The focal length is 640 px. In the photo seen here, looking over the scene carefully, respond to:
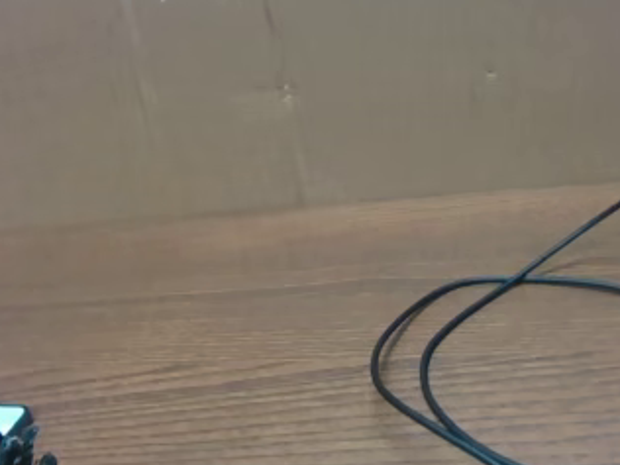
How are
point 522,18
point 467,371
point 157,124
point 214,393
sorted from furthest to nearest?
point 157,124 > point 522,18 > point 214,393 > point 467,371

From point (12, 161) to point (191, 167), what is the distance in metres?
0.205

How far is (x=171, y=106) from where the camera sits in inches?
25.44

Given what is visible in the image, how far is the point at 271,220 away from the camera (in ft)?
2.117

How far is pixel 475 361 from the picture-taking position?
15.39 inches

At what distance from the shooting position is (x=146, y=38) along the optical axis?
623 millimetres

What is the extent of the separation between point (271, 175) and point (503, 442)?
15.51 inches

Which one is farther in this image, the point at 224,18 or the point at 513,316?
the point at 224,18

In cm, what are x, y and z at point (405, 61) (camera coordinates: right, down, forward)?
(8.8, -15.7, 58.3)

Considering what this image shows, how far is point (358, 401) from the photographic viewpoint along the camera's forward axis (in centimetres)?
37.8

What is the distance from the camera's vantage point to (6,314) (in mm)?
564

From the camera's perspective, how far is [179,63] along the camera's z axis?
0.626 m

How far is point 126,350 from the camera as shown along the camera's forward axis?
0.478m

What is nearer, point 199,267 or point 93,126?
point 199,267

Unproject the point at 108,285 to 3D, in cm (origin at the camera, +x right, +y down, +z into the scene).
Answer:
(-17.9, 4.7, 57.9)

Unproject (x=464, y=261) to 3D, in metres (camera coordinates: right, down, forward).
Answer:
(0.123, 0.023, 0.503)

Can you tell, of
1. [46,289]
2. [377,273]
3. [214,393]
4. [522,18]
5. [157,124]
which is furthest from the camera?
[157,124]

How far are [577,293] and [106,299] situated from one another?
381 mm

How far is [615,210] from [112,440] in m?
0.427

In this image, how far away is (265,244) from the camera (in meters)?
0.596

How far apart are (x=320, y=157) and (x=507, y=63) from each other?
0.648ft

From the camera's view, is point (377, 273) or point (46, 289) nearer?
point (377, 273)

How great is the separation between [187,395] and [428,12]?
38.1cm
